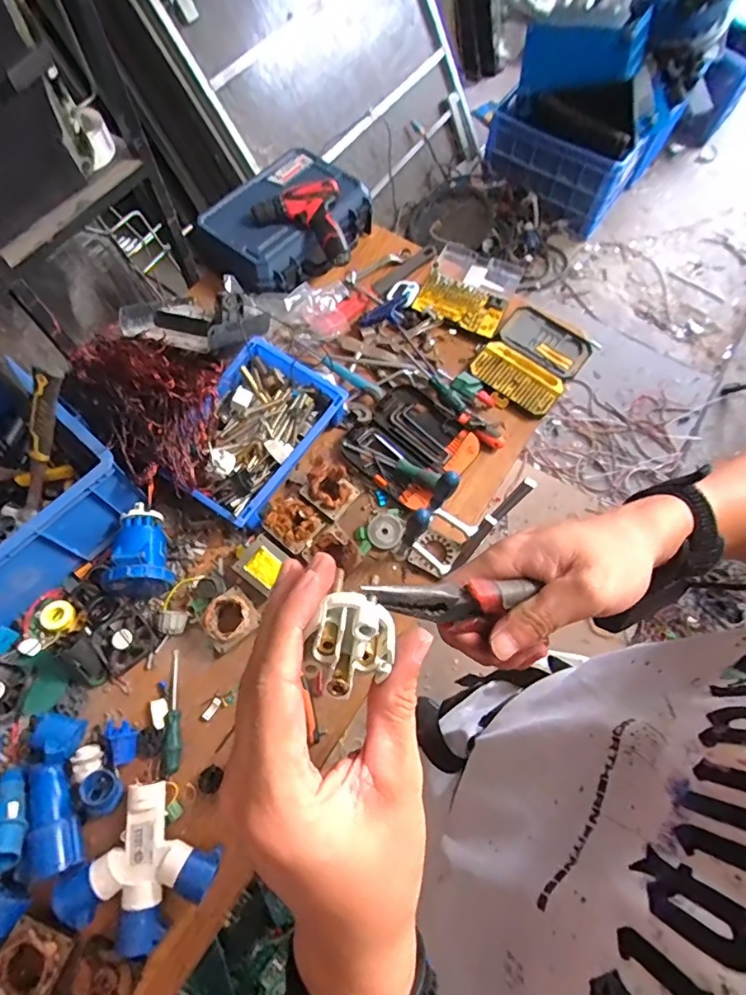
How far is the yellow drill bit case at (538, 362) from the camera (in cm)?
103.3
